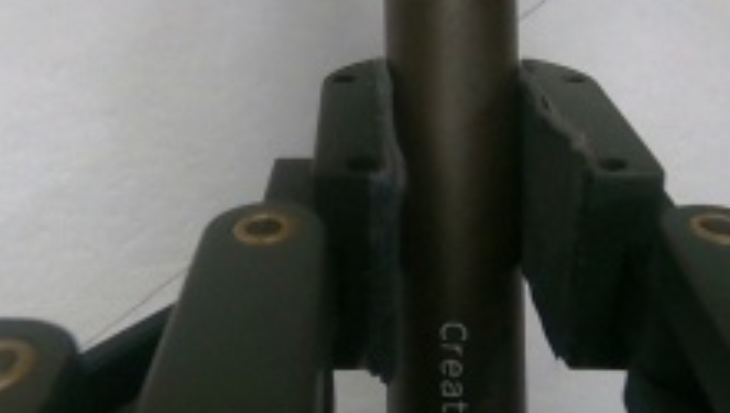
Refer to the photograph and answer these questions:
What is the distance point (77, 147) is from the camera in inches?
6.50

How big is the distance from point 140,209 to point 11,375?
0.103 m

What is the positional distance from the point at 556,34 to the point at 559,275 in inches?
4.27

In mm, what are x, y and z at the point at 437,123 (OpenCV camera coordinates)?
(10, -11, 96)

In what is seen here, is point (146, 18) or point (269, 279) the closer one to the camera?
point (269, 279)

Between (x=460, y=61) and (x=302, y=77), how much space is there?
82 mm

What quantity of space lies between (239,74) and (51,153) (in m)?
0.046

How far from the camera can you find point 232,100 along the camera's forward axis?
170 mm

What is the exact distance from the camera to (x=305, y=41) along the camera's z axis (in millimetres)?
174

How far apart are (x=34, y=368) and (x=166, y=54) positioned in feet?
0.397

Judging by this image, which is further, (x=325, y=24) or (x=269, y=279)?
(x=325, y=24)

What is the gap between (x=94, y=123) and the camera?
0.547ft

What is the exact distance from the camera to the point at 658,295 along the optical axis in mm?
75

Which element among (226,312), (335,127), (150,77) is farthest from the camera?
(150,77)

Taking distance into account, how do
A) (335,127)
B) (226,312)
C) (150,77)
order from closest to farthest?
(226,312) → (335,127) → (150,77)

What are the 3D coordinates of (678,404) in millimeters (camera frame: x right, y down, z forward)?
(33, 21, 74)

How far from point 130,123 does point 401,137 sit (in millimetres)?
90

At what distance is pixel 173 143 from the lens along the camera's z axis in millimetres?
166

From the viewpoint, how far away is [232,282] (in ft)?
0.233

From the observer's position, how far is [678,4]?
0.182 meters

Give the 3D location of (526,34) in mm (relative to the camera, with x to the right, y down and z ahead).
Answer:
(41, -43, 177)

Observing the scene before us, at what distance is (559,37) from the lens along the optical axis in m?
0.178

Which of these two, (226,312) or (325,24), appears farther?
(325,24)
